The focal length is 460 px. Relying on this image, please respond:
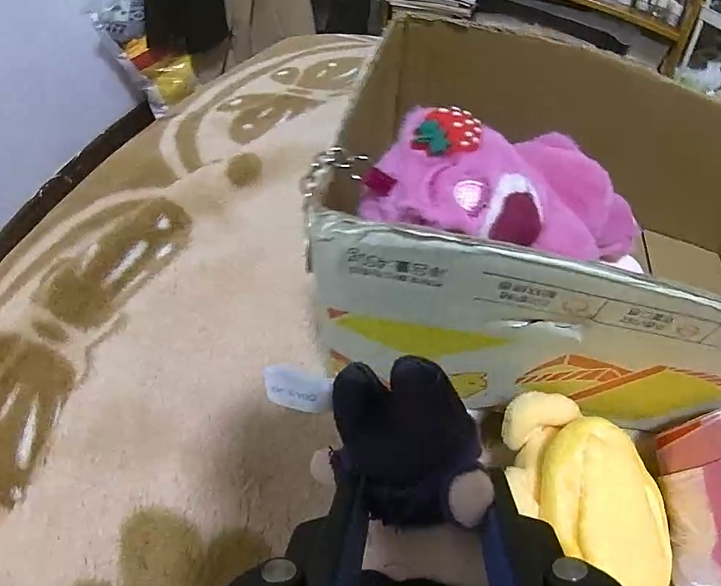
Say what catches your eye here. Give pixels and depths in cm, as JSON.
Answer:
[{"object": "dark purple plush doll", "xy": [403, 453], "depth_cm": 10.7}, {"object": "brown cardboard box", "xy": [549, 318], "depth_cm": 12.4}]

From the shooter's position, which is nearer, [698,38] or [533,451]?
[533,451]

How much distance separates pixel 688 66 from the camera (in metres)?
0.788

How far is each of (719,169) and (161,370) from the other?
0.314 meters

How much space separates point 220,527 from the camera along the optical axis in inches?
6.43

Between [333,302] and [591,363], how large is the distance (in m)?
0.088

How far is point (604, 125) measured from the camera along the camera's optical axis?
20.0cm

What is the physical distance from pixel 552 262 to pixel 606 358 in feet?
0.184

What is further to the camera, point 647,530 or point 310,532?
point 647,530

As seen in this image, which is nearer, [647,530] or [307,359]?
[647,530]

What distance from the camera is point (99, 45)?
87.1cm

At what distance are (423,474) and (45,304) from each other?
24.8 cm

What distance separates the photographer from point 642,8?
0.794 meters

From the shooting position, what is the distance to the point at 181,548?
156 millimetres

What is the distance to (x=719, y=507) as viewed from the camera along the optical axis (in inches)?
5.17

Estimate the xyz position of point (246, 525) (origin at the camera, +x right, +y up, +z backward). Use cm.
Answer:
(-4.8, -9.0, -16.4)

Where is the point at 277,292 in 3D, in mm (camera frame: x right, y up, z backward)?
(-42, 1, -232)

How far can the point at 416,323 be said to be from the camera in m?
0.141
